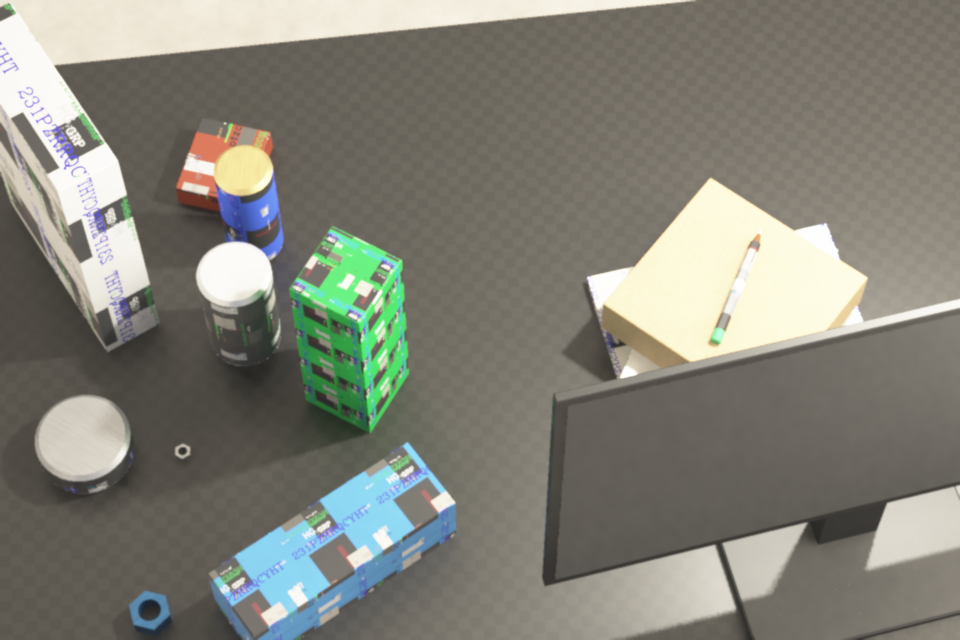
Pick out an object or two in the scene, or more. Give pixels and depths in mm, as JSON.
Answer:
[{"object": "can", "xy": [249, 199], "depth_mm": 2095}]

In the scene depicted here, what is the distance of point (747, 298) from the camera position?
2097 mm

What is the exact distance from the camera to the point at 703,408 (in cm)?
171.3

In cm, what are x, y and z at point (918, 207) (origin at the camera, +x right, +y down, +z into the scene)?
(41.9, -10.7, 223.2)

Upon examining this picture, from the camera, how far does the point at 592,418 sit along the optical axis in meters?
1.68

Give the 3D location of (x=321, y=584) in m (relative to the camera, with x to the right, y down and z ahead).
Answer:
(-0.134, 0.224, 1.976)

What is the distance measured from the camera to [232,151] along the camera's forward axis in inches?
82.85

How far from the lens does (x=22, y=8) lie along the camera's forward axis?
343.0cm

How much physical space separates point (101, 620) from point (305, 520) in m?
0.20

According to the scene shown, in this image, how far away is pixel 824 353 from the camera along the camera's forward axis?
168.3cm

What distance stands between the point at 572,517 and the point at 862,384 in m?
0.25

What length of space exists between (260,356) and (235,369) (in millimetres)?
29

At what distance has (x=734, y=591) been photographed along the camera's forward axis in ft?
6.71

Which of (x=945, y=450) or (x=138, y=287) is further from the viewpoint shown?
(x=138, y=287)

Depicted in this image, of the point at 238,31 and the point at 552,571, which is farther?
the point at 238,31

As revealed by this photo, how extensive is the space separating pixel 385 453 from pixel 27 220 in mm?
409

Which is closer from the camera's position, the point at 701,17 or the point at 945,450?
the point at 945,450

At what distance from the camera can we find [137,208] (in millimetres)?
2232
